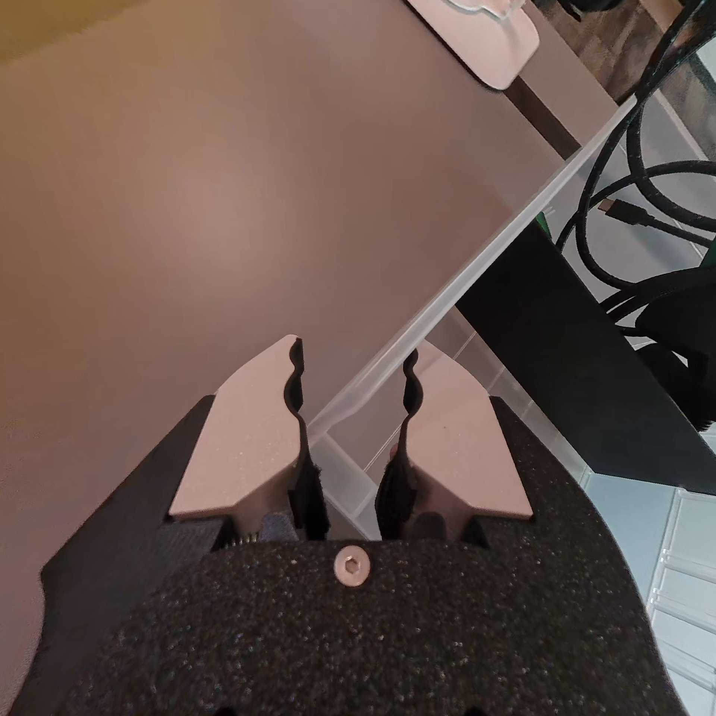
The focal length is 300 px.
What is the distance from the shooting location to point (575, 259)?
0.280m

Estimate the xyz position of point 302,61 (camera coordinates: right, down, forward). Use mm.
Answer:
(-40, -216, 218)

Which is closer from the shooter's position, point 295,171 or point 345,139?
point 295,171

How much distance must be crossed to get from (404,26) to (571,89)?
0.770 feet

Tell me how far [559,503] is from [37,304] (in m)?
0.205

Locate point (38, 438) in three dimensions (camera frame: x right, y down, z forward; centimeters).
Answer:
(-13.2, 3.3, 12.4)

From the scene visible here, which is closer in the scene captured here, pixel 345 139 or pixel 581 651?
pixel 581 651

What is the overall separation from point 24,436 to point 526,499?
0.182 meters

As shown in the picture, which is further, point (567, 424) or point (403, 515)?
point (567, 424)

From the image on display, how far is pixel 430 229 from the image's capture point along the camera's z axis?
230 millimetres

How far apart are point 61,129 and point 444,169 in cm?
24.6

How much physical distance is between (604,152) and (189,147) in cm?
27.4

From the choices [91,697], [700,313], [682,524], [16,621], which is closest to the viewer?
[91,697]

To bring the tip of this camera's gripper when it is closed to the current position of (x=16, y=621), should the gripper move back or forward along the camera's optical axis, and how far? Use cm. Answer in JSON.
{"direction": "back", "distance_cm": 3.4}

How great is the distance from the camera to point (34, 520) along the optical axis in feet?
0.388

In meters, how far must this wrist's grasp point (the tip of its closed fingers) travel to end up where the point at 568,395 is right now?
0.157

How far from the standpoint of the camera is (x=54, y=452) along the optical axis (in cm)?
12.5

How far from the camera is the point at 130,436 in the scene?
0.135 m

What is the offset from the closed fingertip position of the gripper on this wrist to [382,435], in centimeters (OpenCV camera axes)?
(1.6, 5.4, 3.5)

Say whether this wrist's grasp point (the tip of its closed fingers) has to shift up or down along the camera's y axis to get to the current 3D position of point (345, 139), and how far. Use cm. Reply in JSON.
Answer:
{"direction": "up", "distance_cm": 15.1}

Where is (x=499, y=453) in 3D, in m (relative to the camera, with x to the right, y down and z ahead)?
(0.035, 0.024, 0.075)

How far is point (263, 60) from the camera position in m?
0.206

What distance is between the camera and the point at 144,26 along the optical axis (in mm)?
179

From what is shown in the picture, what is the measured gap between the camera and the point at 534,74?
1.112ft

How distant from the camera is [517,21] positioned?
0.340 metres

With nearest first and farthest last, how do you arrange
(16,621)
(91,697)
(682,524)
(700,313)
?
(91,697) → (16,621) → (700,313) → (682,524)

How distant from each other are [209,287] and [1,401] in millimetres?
94
